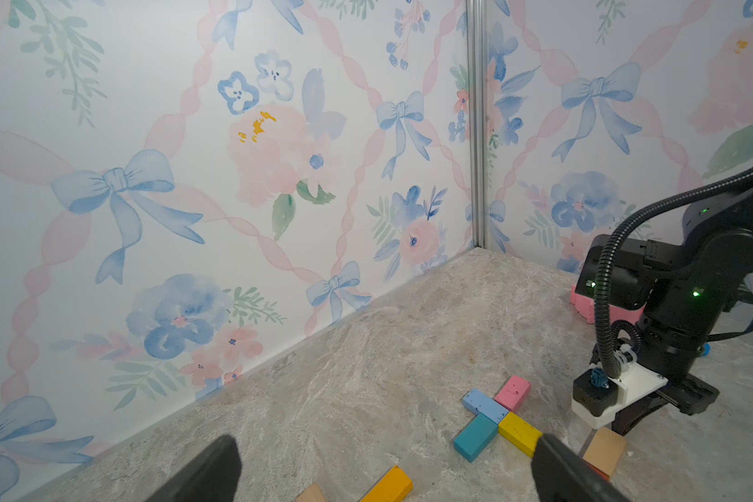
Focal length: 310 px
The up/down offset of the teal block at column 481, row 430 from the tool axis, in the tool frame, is 10.9 inches down.
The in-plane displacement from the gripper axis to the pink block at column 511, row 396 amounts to 7.1 inches to the right and 10.5 inches down.
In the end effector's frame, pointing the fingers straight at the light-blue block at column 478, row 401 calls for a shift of 5.2 inches to the right and 10.9 inches down.
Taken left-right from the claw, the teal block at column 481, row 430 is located 4.9 inches to the right.
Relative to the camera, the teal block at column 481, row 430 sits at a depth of 16.3 inches.
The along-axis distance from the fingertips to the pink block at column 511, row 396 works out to 10.4 inches.
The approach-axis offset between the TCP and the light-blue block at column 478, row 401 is 10.3 inches.
